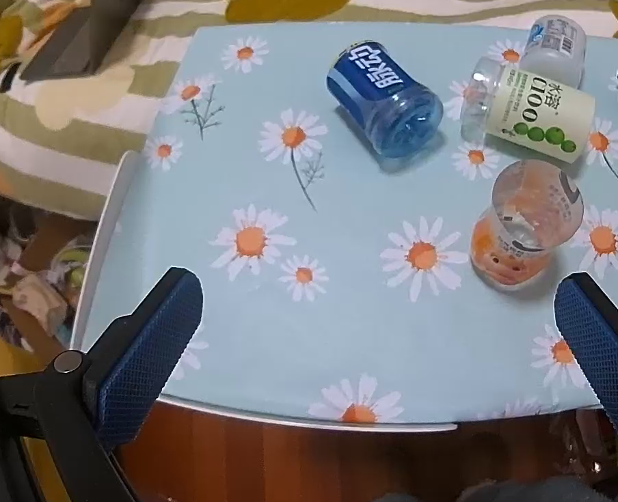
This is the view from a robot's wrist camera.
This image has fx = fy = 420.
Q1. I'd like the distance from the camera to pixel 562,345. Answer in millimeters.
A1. 263 millimeters

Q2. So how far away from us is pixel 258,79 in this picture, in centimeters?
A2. 39.8 centimeters

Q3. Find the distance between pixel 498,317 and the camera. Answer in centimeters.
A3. 28.2 centimeters

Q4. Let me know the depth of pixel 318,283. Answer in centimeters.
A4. 31.4 centimeters

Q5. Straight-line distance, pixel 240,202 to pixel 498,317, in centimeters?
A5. 22.2 centimeters

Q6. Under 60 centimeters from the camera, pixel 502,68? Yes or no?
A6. yes

